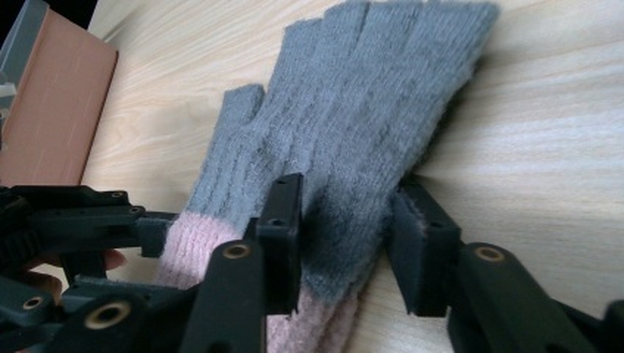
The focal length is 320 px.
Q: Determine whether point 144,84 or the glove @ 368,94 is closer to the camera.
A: The glove @ 368,94
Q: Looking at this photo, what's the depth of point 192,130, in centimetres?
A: 22.2 cm
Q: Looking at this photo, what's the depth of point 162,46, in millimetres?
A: 306 mm
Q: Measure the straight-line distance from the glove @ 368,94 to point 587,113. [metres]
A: 0.058 m
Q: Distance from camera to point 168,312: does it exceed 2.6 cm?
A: Yes
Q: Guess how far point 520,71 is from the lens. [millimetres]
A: 96 mm
